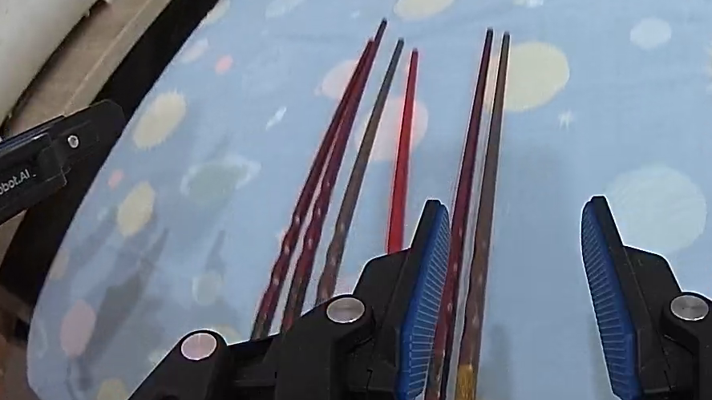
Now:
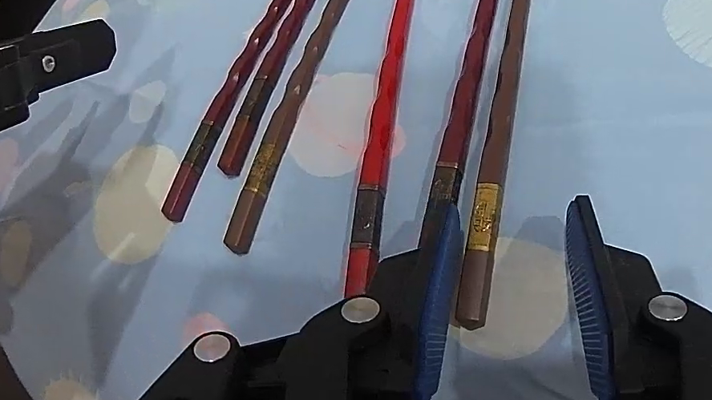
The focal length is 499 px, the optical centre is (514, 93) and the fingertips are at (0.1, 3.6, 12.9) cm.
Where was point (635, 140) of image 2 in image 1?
[572, 333]
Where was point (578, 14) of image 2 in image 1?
[529, 222]
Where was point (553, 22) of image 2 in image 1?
[511, 240]
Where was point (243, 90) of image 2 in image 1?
[283, 293]
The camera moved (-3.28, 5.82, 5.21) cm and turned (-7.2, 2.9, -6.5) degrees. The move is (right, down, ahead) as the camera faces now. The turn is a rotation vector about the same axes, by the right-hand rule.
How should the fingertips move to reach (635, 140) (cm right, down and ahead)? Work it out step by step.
In image 1: (572, 333)
Lens distortion: too large to triangulate
Estimated depth ≈ 14.6 cm
Right of the camera = (x - centre x) × depth / focal length = (635 - 514) × 14.6 / 499 = 3.5 cm
Down from the camera = (y - centre y) × depth / focal length = (140 - 93) × 14.6 / 499 = 1.4 cm
From the fingertips = (right, down, depth) - fingertips = (3.5, 1.4, 14.6) - (0.1, 3.6, 12.9) = (3.4, -2.2, 1.7) cm
Is that point where the fingertips would close? no
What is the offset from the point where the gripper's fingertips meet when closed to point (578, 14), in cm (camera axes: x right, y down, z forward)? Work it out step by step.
In image 1: (529, 222)
Lens distortion: small
Without the rotation = (529, 222) rotated by (7.2, -2.9, 6.5) degrees = (493, 156)
Shift in y = 156 - 14 = 142 px
Pixels from centre = 156 - 93 = 63 px
Depth = (focal length × move down - pixels from centre × move ahead) / shift = (499 × 5.82 - 63 × 5.21) / 142 = (2904.18 - 328.23) / 142 = 2575.95 / 142 = 18.1 cm
Right of the camera = (x - centre x) × depth / focal length = (578 - 514) × 18.1 / 499 = 2.3 cm
Down from the camera = (y - centre y) × depth / focal length = (14 - 93) × 18.1 / 499 = -2.9 cm
From the fingertips = (right, down, depth) - fingertips = (2.3, -2.9, 18.1) - (0.1, 3.6, 12.9) = (2.2, -6.5, 5.2) cm
Is that point where the fingertips would close? no
